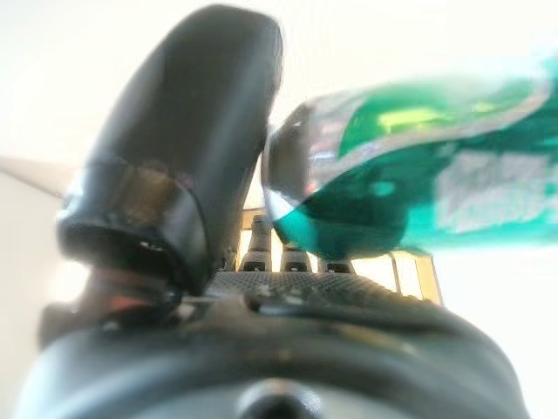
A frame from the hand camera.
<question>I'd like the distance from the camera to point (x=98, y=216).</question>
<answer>5 centimetres.</answer>
